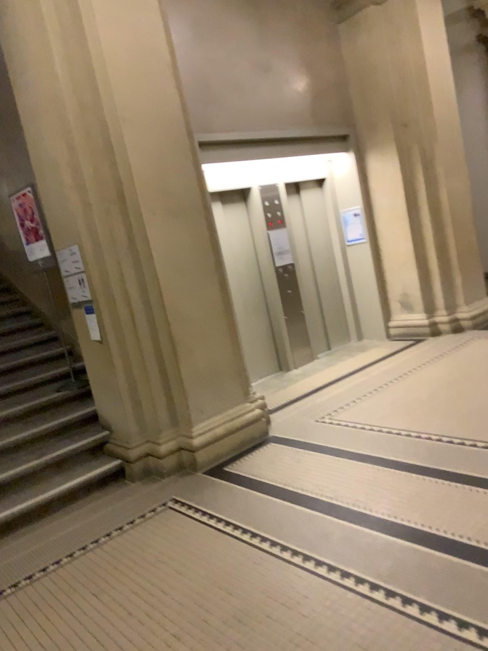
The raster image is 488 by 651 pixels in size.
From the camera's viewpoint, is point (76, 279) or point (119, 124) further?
point (76, 279)

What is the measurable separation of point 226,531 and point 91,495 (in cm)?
133

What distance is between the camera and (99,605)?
2.54m

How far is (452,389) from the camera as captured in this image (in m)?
4.42

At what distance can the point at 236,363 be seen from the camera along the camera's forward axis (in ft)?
14.3

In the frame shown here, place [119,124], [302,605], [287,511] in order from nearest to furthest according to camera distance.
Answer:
1. [302,605]
2. [287,511]
3. [119,124]

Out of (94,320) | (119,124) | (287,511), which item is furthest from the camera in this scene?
(94,320)

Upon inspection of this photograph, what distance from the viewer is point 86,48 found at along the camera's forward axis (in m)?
3.79

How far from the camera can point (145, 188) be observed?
3.82m

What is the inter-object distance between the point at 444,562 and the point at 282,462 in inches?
61.3

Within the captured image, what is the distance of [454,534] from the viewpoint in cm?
250

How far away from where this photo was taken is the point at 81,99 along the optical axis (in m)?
3.80

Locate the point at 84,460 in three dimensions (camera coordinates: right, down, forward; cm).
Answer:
(-125, 111, 421)

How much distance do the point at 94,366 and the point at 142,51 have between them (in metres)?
2.36

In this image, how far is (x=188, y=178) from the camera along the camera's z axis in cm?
407

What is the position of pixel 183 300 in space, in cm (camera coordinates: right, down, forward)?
(-45, -14, 400)

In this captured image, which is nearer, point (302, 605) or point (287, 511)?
point (302, 605)

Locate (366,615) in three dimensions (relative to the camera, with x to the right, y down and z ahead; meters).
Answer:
(0.48, 1.16, 2.10)

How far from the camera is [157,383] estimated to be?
4.05 m

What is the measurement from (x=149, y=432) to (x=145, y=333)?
0.78 meters

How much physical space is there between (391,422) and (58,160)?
312cm

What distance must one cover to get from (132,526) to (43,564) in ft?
1.73

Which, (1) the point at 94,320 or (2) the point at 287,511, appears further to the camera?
(1) the point at 94,320
